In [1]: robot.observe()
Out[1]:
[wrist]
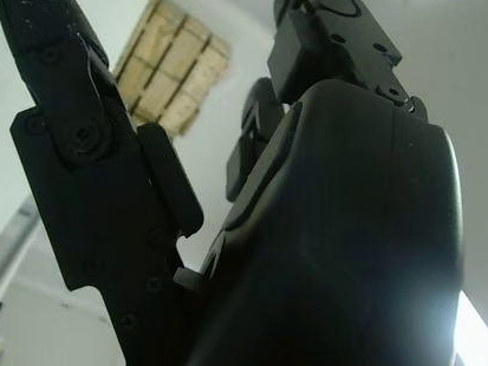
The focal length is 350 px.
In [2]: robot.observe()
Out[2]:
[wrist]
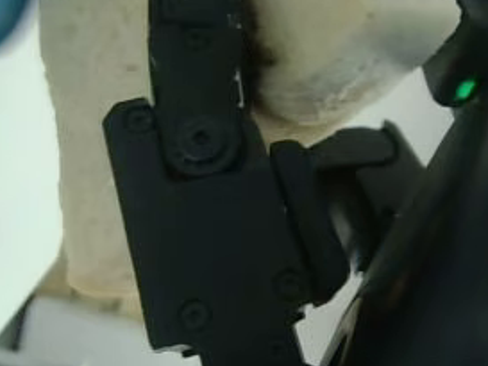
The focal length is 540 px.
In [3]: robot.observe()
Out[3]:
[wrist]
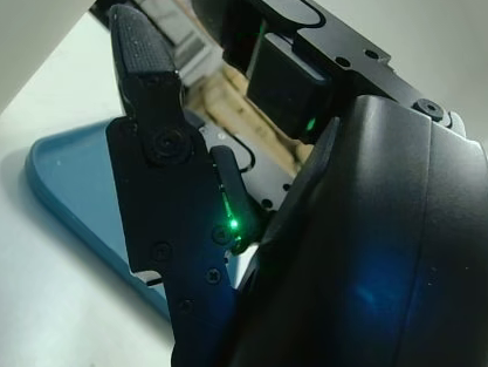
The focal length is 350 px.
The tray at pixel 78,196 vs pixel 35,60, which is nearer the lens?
Pixel 35,60
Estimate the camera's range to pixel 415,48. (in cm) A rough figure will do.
Roughly 363 centimetres
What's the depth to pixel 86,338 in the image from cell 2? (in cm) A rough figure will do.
Roughly 370 centimetres
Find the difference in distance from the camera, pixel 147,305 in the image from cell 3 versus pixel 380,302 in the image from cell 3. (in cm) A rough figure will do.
Roughly 17 centimetres
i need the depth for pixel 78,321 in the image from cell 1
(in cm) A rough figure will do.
Roughly 362 centimetres
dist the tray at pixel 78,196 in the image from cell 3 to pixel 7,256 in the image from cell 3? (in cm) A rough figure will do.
Roughly 6 centimetres
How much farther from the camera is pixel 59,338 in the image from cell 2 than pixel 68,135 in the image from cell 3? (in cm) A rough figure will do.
345 centimetres
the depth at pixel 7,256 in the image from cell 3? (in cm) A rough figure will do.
Roughly 17 centimetres
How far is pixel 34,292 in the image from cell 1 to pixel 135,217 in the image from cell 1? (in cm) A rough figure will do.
Roughly 418 centimetres
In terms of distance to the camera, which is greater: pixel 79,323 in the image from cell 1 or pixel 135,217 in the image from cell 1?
Pixel 79,323 in the image from cell 1
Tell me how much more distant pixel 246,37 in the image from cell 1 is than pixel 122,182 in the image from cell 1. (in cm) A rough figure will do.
Roughly 373 centimetres
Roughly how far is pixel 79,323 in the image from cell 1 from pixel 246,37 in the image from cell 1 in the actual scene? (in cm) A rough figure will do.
Roughly 351 centimetres
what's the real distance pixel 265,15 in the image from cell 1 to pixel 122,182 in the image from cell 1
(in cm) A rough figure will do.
Roughly 429 centimetres
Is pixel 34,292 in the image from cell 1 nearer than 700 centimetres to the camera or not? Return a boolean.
True
